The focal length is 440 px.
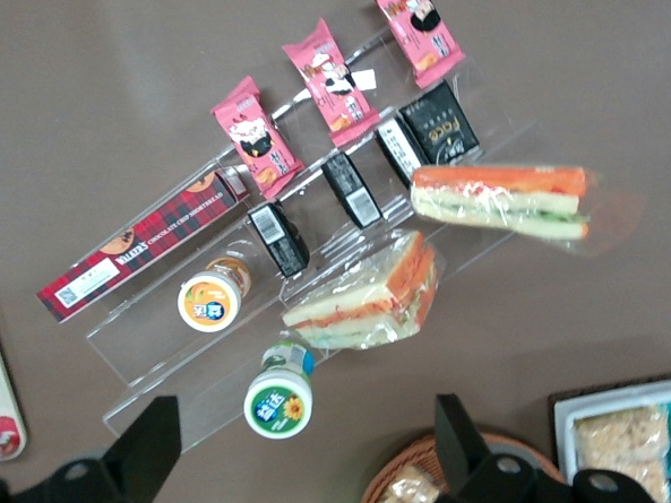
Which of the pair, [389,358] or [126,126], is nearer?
[126,126]

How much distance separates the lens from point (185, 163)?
1.779ft

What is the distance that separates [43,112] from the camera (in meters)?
0.531

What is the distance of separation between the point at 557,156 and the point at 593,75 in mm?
103

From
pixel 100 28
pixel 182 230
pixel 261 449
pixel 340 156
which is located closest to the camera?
pixel 340 156

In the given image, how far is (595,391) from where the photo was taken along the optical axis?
0.596 meters

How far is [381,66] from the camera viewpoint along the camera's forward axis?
517 millimetres

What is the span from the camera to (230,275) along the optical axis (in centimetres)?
42.5

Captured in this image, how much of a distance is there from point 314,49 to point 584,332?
501 millimetres

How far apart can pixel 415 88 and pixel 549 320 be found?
0.352 m

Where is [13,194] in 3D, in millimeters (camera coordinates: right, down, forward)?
(-410, -72, 551)

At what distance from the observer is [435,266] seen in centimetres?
39.2

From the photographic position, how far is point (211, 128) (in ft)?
1.751

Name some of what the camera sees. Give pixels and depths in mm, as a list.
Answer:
- green-lidded jar (278, 398): 352 mm
- wedge sandwich (362, 293): 325 mm

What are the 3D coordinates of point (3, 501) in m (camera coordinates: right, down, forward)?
(-0.073, 0.055, 0.096)

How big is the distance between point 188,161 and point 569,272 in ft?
1.680

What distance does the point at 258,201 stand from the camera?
1.798ft

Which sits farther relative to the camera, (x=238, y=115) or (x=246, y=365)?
(x=246, y=365)
